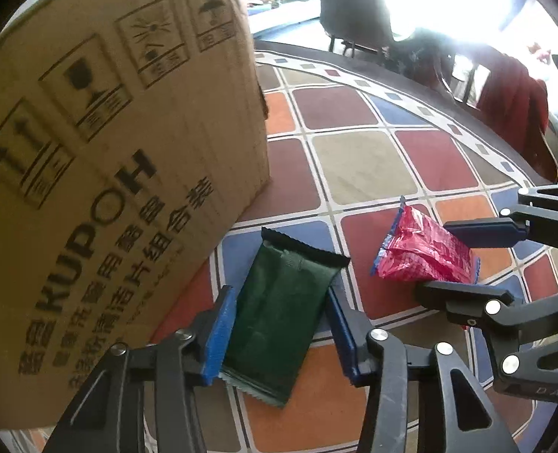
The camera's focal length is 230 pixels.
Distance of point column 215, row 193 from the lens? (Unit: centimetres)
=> That's 10.7 cm.
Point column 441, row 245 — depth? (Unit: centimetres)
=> It's 10.5 cm away.
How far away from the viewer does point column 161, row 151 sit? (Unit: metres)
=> It's roughly 0.065 m from the lens.
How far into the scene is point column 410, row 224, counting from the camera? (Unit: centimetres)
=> Somewhere near 11.2 cm.
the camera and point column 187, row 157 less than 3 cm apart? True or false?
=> False
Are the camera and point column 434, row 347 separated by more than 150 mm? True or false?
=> False
